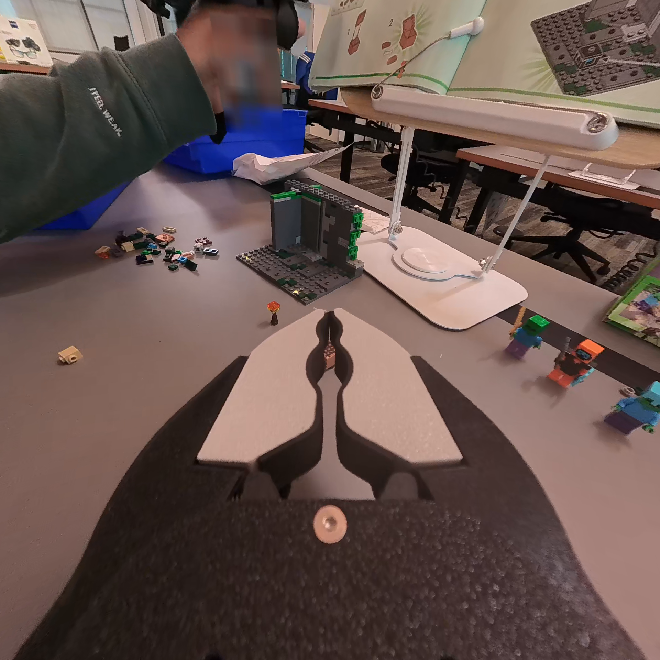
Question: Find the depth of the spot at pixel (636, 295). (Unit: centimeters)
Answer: I'd say 28.9 centimeters.

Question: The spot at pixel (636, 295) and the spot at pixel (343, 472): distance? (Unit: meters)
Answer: Looks like 0.355 meters.

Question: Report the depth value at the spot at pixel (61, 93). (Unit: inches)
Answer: Maybe 9.3 inches.

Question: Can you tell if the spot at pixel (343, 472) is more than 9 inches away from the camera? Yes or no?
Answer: No.

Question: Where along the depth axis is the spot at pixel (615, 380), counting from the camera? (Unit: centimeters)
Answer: 25.1 centimeters.

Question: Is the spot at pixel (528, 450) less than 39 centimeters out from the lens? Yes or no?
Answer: Yes.

